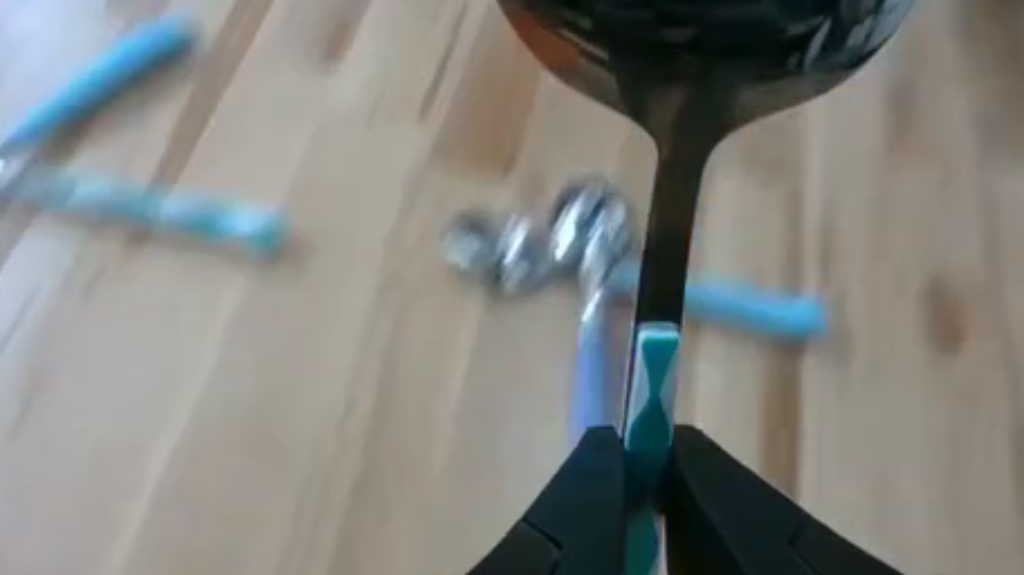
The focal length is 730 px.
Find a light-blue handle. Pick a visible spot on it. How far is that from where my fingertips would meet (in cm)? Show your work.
Where the fingertips would meet: pixel (649, 463), depth ≈ 11.0 cm
Light-blue handle: pixel (160, 41), depth ≈ 32.2 cm
Ahead = object depth - fingertip depth = 32.2 - 11.0 = 21.2 cm
Right of the fingertips ≈ -19.8 cm
Down from the fingertips ≈ -15.0 cm
Distance = sqrt(ahead^2 + right^2 + down^2) = sqrt(21.2^2 + (-19.8)^2 + (-15.0)^2) = 32.7 cm
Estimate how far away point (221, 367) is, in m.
0.27
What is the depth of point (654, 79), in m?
0.10
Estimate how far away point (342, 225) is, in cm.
29.9
